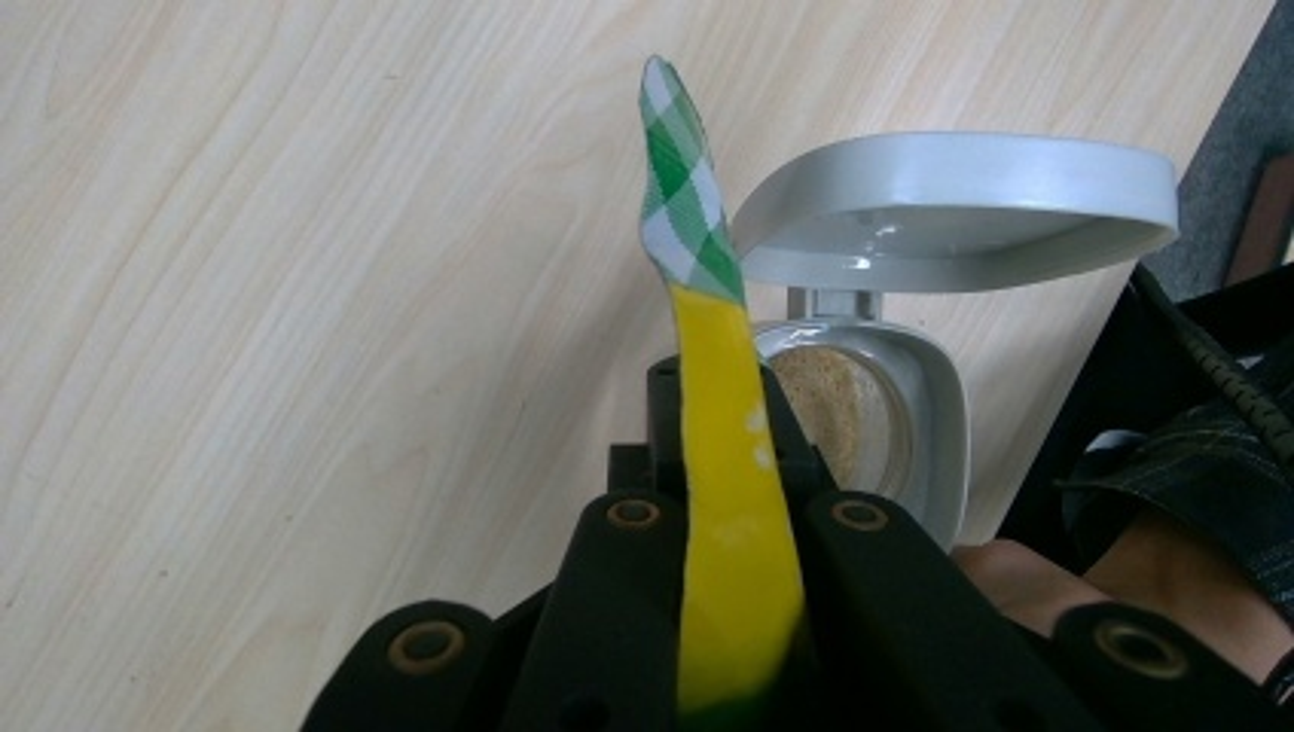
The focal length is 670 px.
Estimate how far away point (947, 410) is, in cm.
18.6
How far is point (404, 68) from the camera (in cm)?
26.3
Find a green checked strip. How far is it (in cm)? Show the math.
Pixel: (685, 227)
Edges: (648, 194), (713, 177)
Apparent span = √((713 − 648)² + (194 − 177)²) = 67 px
True span ≈ 1.0 cm
Distance = focal length × true span / apparent span = 670 × 1.0 / 67 = 10.0 cm
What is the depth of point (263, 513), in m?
0.262
